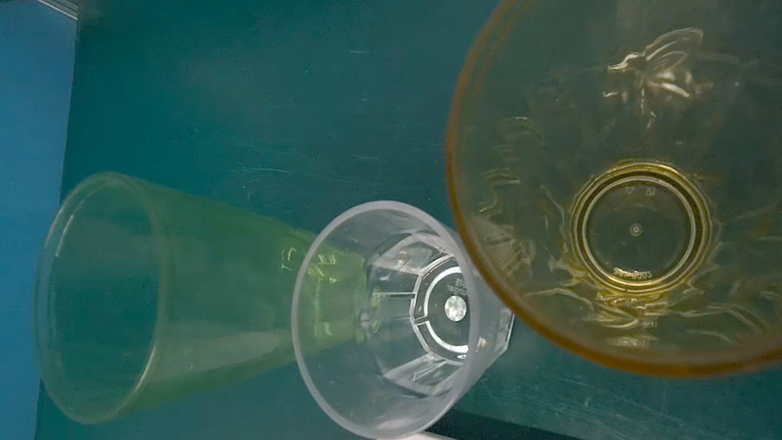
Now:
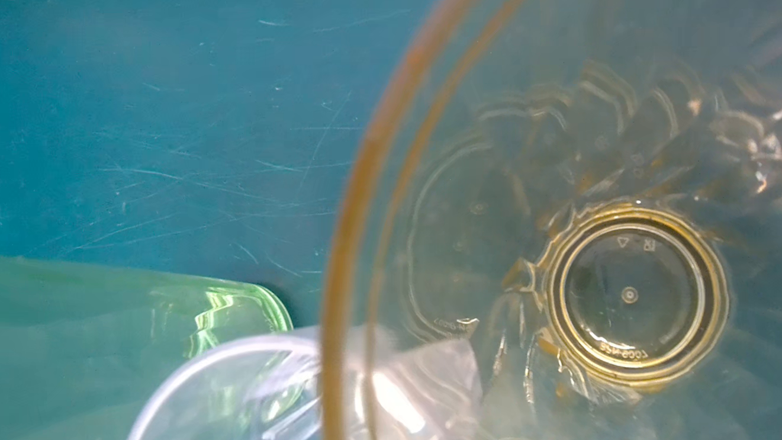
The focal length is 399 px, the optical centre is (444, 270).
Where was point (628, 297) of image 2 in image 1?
[635, 231]
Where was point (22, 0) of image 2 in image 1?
[172, 53]
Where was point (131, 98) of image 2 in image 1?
[254, 116]
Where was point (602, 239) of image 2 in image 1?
[614, 190]
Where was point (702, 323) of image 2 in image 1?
[695, 248]
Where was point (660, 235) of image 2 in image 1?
[659, 183]
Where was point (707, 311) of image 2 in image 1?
[698, 239]
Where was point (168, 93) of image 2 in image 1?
[281, 110]
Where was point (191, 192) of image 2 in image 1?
[299, 181]
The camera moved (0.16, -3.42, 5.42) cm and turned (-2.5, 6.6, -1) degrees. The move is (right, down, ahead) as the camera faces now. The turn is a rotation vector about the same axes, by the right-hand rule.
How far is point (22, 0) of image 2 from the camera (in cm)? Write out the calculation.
Match in image 1: (172, 53)
Lens distortion: small, but non-square pixels can throw off triangulation
Estimated depth ≈ 26.3 cm
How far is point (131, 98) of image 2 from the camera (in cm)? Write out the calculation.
Match in image 1: (254, 116)
Lens distortion: small, but non-square pixels can throw off triangulation
Estimated depth ≈ 23.0 cm
